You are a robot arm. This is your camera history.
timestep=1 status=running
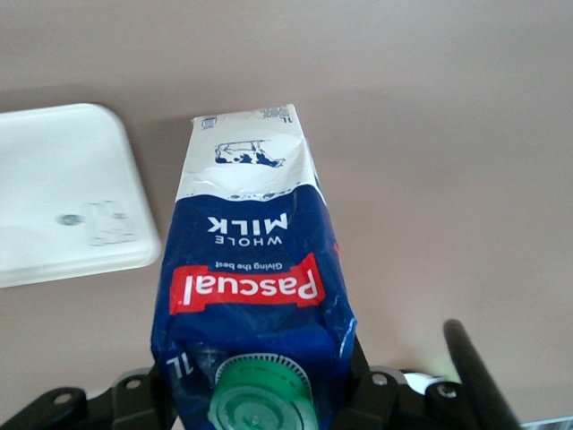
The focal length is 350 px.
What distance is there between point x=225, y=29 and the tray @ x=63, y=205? ~296 mm
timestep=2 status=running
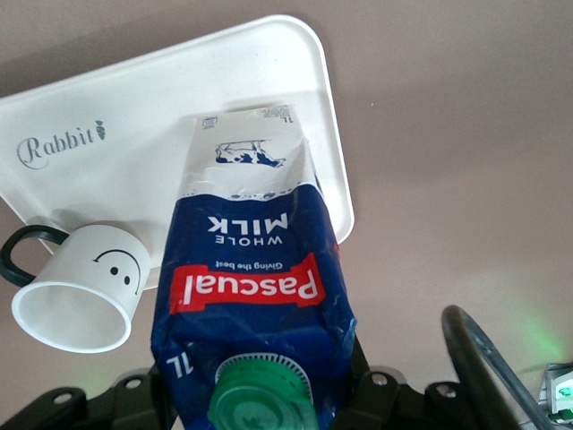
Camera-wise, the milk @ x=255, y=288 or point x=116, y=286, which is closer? the milk @ x=255, y=288
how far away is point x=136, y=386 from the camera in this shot Close to 109 mm.
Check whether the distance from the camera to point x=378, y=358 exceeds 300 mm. yes
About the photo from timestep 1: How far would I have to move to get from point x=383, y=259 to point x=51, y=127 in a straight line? Roughly 470 mm in a straight line.
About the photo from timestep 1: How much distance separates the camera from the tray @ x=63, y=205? That's 437 mm.
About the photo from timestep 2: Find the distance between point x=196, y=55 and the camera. I'd say 261 mm.
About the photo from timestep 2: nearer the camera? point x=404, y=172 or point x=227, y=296 Pretty sure it's point x=227, y=296.
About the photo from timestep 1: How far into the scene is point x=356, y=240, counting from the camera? Roughly 509 mm.
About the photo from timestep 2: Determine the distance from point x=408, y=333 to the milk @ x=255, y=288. About 419 mm, straight-line.
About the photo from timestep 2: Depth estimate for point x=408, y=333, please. It's roughly 480 mm from the lens.
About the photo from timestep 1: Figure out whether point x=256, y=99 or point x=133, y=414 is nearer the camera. That's point x=133, y=414.
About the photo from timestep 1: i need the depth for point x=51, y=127 Close to 394 mm.
